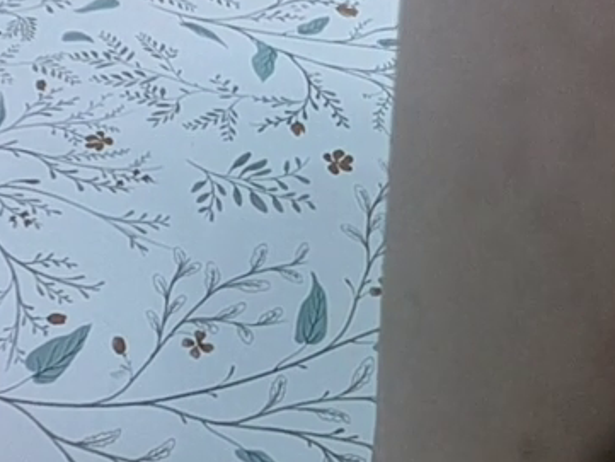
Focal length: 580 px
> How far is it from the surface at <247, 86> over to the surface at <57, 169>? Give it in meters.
0.118 m
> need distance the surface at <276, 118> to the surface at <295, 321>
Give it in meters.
0.124 m
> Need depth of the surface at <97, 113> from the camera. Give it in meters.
0.304 m
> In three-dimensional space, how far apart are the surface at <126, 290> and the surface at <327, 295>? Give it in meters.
0.088 m
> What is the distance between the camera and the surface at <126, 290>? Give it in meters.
0.244 m
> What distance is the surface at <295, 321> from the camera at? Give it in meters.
0.246 m
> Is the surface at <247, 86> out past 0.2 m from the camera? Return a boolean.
True
